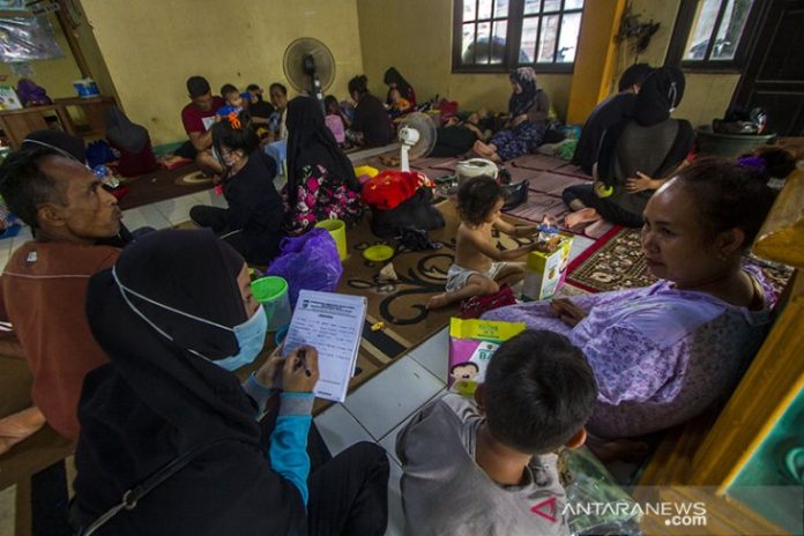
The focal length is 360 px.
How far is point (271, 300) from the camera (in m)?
1.848
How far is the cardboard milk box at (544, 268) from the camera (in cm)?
189.7
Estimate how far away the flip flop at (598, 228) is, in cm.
272.3
